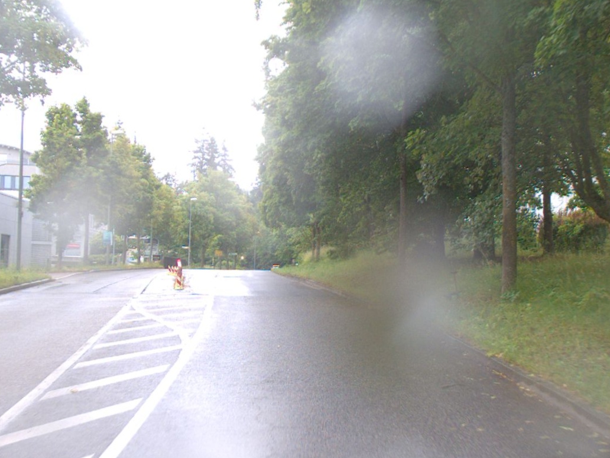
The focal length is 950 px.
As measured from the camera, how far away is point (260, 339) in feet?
45.3

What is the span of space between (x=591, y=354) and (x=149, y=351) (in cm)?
541

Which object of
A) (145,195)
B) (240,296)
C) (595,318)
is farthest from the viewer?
(145,195)

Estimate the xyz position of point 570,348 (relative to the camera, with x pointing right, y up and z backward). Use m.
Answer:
(3.21, -1.37, -11.45)

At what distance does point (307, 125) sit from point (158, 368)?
18375 millimetres

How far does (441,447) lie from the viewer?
692 cm

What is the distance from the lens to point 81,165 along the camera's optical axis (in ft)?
161

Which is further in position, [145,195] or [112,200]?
[145,195]

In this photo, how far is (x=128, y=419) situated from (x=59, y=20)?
56.4ft

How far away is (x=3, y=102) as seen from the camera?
1077 inches

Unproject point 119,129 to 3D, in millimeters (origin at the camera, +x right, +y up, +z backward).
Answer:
(-12268, 6225, -63253)

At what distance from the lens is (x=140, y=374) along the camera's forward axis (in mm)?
10213

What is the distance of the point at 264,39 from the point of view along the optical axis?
28494mm

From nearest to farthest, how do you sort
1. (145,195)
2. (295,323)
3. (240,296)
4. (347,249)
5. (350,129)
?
(295,323) → (240,296) → (350,129) → (347,249) → (145,195)

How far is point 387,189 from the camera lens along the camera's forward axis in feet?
112

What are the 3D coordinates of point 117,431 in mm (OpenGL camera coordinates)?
(-1415, -1452, -7217)

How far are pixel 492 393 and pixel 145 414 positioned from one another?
3.45m

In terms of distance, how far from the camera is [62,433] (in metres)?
7.14

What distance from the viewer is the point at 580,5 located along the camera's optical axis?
1266 cm

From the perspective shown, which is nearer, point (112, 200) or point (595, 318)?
point (595, 318)

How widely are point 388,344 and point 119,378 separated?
187 inches

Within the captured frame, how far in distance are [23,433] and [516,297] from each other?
11658 millimetres

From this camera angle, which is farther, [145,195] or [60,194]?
[145,195]
